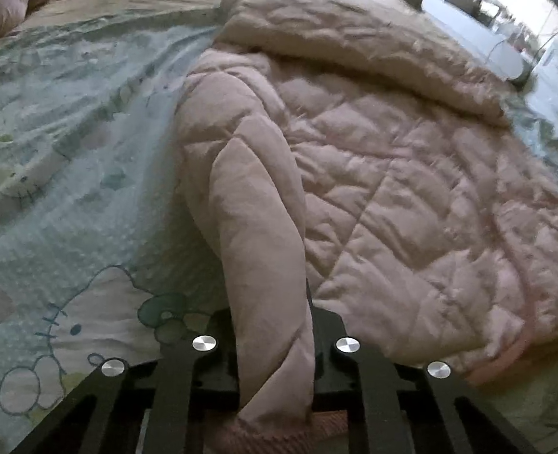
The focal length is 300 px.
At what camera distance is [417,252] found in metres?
0.17

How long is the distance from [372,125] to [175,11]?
40.8cm

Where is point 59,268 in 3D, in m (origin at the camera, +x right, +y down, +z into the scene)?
(-0.137, 0.027, 0.146)

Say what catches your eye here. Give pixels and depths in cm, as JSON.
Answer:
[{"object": "pale pink quilted puffer jacket", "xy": [420, 179], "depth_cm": 20.6}]

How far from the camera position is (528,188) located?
276mm

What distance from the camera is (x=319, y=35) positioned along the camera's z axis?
0.984 feet

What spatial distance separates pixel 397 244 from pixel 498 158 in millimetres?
264

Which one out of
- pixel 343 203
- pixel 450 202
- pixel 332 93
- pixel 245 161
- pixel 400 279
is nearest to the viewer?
pixel 245 161

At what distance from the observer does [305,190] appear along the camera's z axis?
0.580 feet

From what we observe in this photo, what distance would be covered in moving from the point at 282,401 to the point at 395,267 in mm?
115

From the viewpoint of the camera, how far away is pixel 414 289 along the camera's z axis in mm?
151

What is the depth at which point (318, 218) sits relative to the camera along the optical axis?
6.57 inches

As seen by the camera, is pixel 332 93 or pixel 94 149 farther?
pixel 332 93

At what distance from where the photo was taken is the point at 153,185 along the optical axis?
20.0cm

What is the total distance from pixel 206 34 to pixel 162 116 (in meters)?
0.24

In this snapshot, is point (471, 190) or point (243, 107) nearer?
point (243, 107)

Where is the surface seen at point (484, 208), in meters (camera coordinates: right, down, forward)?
(0.190, -0.015, 0.226)

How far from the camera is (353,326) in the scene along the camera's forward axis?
13.4cm
